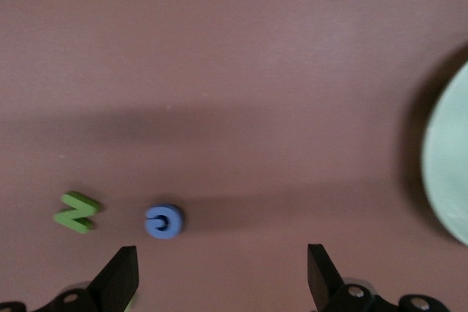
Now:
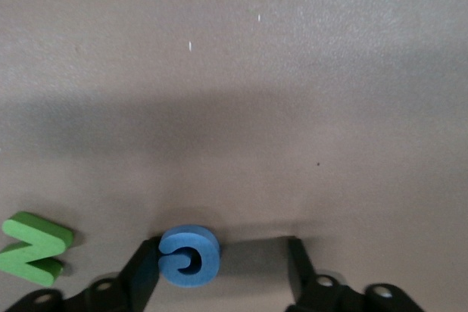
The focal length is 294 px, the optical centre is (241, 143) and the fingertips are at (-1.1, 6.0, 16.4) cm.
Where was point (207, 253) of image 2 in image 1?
[173, 219]
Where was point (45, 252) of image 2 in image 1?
[83, 214]
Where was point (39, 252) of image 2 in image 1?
[79, 213]
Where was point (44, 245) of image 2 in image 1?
[83, 210]
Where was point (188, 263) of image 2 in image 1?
[161, 224]
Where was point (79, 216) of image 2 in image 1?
[104, 195]
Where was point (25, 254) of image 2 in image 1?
[72, 214]
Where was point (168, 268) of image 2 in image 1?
[150, 226]
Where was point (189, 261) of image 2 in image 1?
[162, 223]
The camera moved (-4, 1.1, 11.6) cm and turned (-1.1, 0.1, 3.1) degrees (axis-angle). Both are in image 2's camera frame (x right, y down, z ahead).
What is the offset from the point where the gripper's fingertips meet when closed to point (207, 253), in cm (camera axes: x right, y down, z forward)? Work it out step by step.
Same point in image 1: (173, 219)
Lens distortion: small
With the camera's turn undone = (173, 219) rotated by (1.1, -0.1, -3.1) degrees = (177, 217)
Parallax in y = 217 − 253 = -36 px
Pixels from centre = 217 − 143 = 74 px
Depth = (focal length × move down − pixels from centre × move ahead) / parallax = (294 × 1.1 − 74 × 11.6) / (-36) = (323.4 − 858.4) / (-36) = -535 / (-36) = 14.9 cm
Right of the camera = (x − centre x) × depth / focal length = (207 − 241) × 14.9 / 294 = -1.7 cm
Down from the camera = (y − centre y) × depth / focal length = (253 − 143) × 14.9 / 294 = 5.6 cm
Offset = (right, down, depth) − fingertips = (-1.7, 5.6, 14.9) − (-1.1, 6.0, 16.4) = (-0.6, -0.4, -1.5) cm
Between the fingers? yes
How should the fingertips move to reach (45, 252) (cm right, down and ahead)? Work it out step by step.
Same point in image 1: (83, 214)
Lens distortion: small
With the camera's turn undone = (83, 214) rotated by (1.1, -0.1, -3.1) degrees = (87, 217)
Parallax in x = 87 − 45 = 42 px
Pixels from centre = 87 − 241 = -154 px
Depth = (focal length × move right − pixels from centre × move ahead) / parallax = (294 × (-4) − (-154) × 11.6) / 42 = (-1176 − (-1786.4)) / 42 = 610.4 / 42 = 14.5 cm
Right of the camera = (x − centre x) × depth / focal length = (45 − 241) × 14.5 / 294 = -9.7 cm
Down from the camera = (y − centre y) × depth / focal length = (252 − 143) × 14.5 / 294 = 5.4 cm
Offset = (right, down, depth) − fingertips = (-9.7, 5.4, 14.5) − (-1.1, 6.0, 16.4) = (-8.6, -0.6, -1.9) cm
Between the fingers? no
